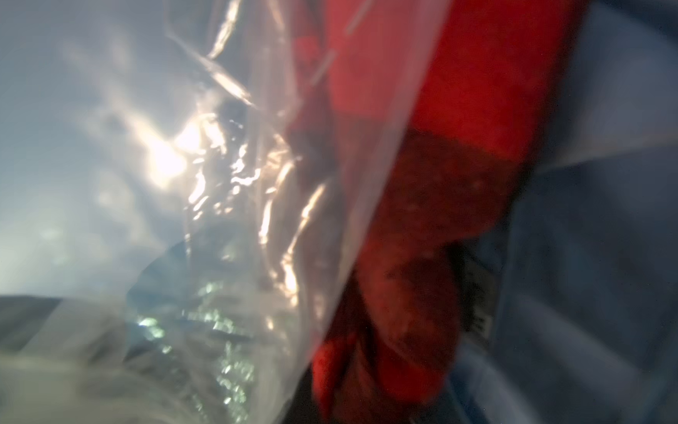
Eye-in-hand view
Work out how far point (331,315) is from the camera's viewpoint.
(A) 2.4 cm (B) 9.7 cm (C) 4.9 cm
(B)
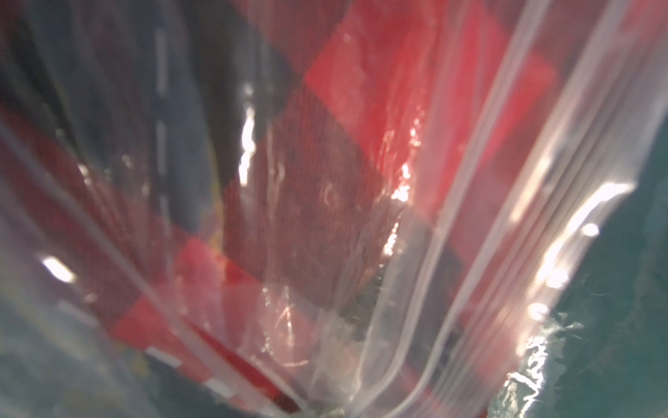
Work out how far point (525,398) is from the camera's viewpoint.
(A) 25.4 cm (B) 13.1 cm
(B)
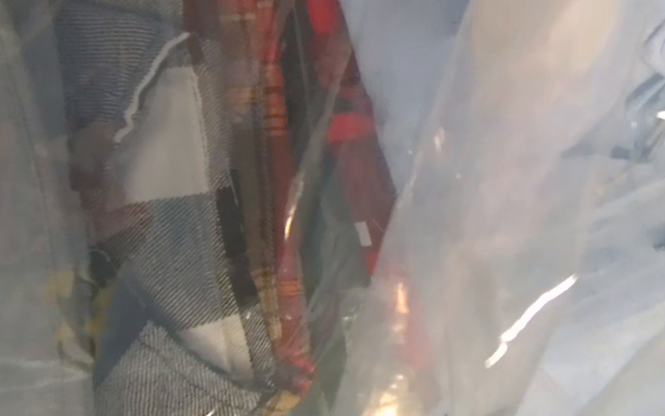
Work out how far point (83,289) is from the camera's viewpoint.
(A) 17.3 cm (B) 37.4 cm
(A)
